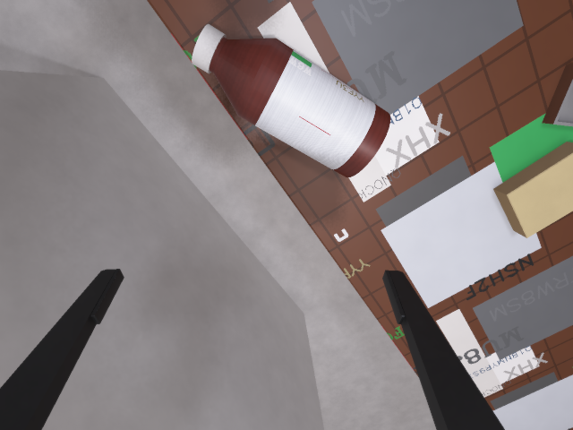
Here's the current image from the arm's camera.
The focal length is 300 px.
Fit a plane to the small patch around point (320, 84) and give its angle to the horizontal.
~37°
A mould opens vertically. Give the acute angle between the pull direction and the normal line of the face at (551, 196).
~0°
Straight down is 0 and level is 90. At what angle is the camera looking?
~23°
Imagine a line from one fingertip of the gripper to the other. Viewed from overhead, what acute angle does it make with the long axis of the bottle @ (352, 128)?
~29°
